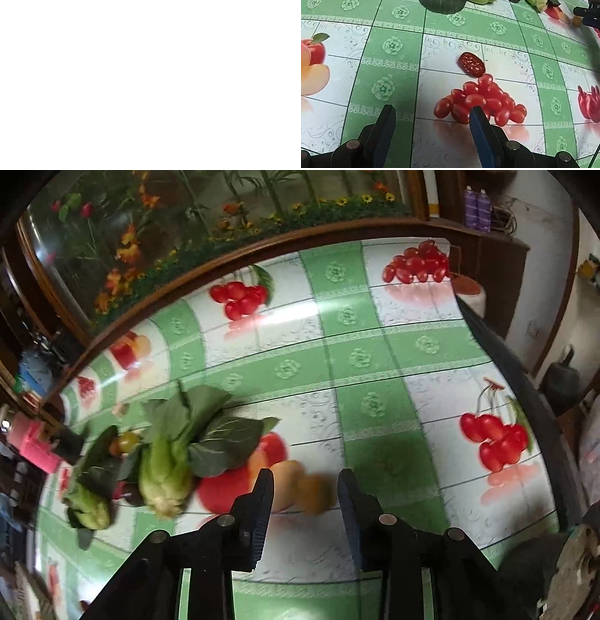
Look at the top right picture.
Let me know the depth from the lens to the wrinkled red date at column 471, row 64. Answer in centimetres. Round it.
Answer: 17 cm
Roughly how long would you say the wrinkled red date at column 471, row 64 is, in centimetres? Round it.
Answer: 3 cm
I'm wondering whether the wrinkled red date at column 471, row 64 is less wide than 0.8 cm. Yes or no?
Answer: no
